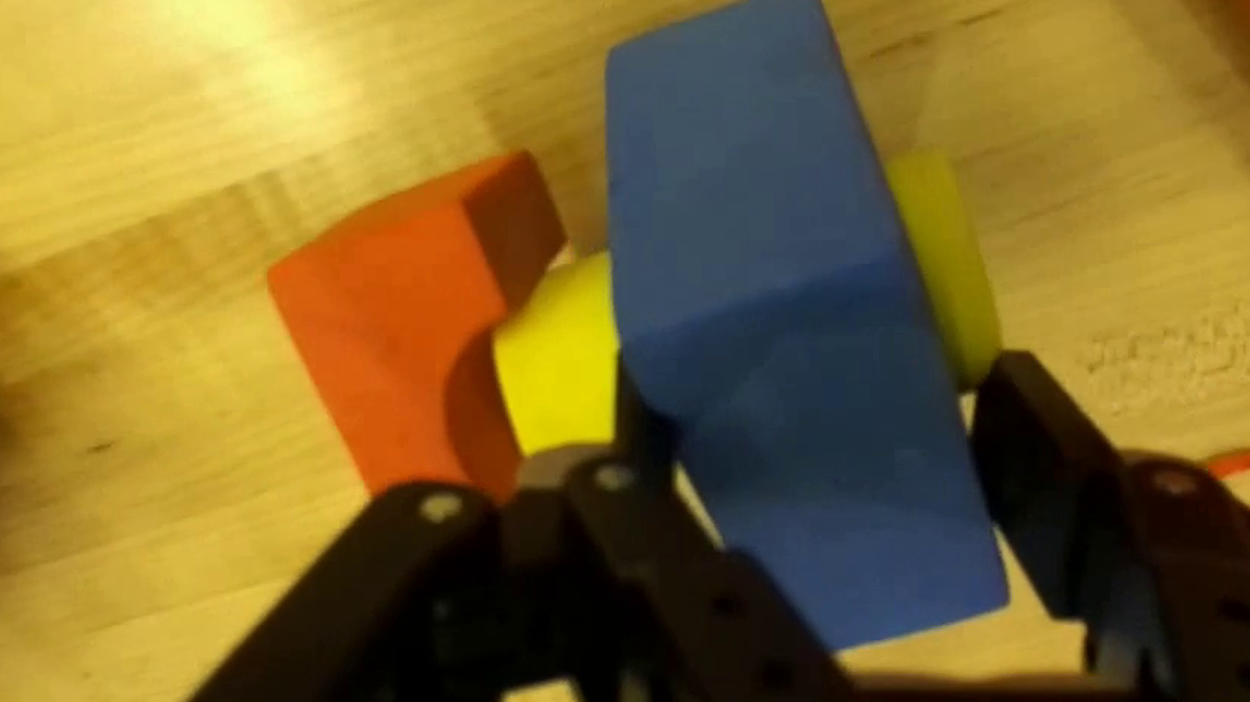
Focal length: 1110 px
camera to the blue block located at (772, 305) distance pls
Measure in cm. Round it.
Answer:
14 centimeters.
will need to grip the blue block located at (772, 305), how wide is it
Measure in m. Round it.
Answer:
0.04 meters.
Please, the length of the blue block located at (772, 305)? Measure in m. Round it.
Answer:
0.11 meters.
